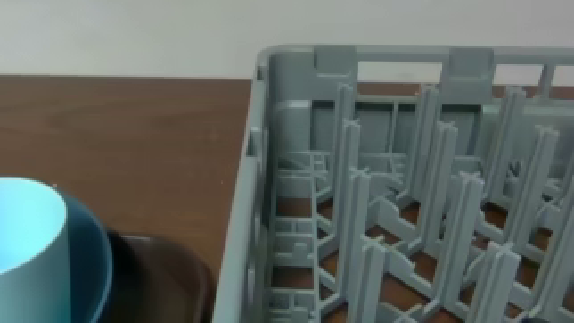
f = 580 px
further back: the point at (385,216) or the point at (193,282)	point at (385,216)
the point at (318,54) or the point at (271,313) farther away	point at (318,54)
the point at (423,168) depth from viewpoint (cm)	39.6
distance camera to the point at (469,70) (cm)	37.7
camera range to the point at (248,50) (cm)	58.8
